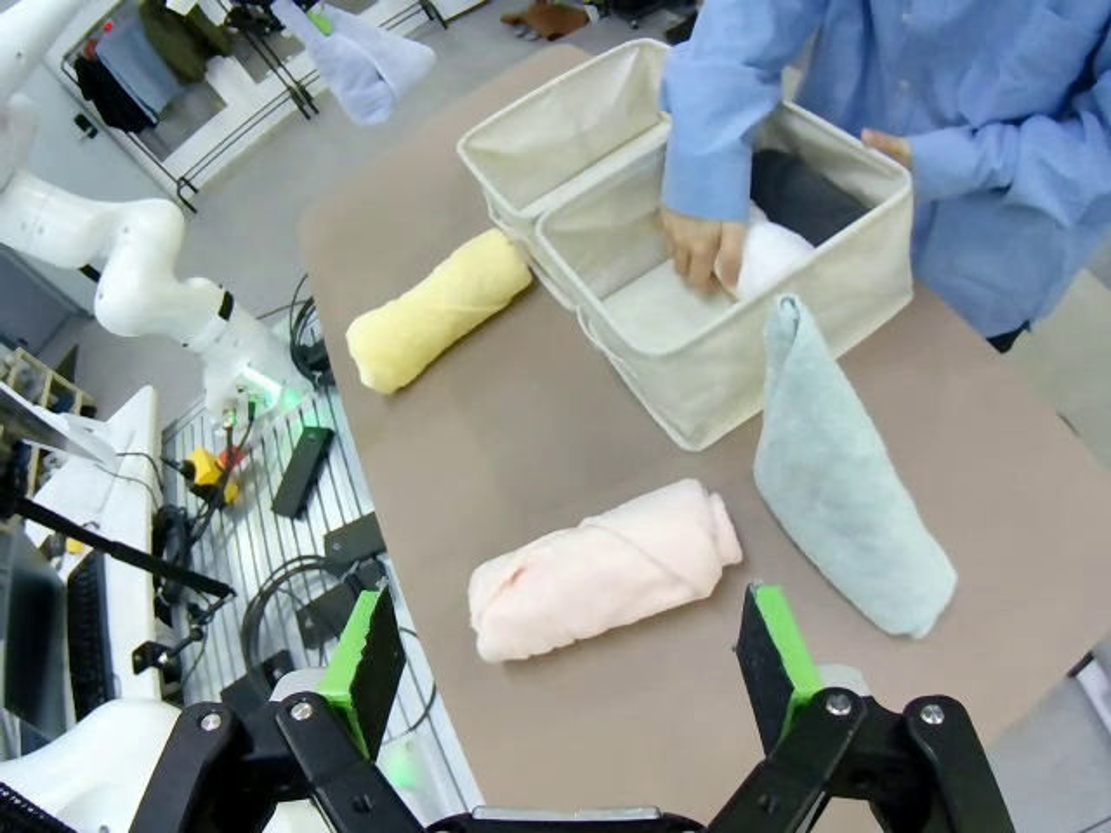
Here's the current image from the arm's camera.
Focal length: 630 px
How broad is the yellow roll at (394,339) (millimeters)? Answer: 74 mm
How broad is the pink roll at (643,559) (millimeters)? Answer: 84 mm
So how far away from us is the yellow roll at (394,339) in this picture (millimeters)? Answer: 672 mm
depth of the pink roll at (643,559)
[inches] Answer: 17.5 in
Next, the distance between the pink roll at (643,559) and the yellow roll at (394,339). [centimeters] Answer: 38.3 cm
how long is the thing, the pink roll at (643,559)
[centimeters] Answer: 21.2 cm
